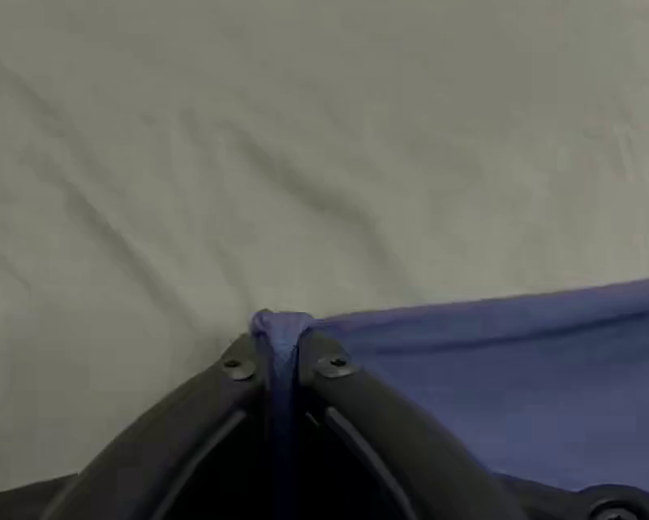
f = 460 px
**Question:** What's the distance from my viewpoint to the surface at x=444, y=154? A rough figure will do.
**Answer:** ~19 cm

**Question:** Depth to the surface at x=8, y=272, please. A rough figure will do.
**Answer:** ~14 cm

**Question:** So how far is the surface at x=444, y=154 from the surface at x=386, y=88? A rough figure will do.
**Answer:** ~4 cm

**Question:** dist the surface at x=173, y=128 to the surface at x=8, y=272? A rough figure will do.
**Answer:** ~9 cm

**Question:** What's the distance to the surface at x=396, y=105 from the camera position? A rough figure will do.
**Answer:** ~20 cm

**Question:** What distance is the surface at x=386, y=88 from the camera at? A rough figure will do.
**Answer:** ~20 cm

**Question:** I need to know: is the surface at x=241, y=249 over 7.9 cm from the camera?
**Answer:** Yes

**Question:** Estimate depth: the surface at x=173, y=128. A rough figure will do.
**Answer:** ~17 cm

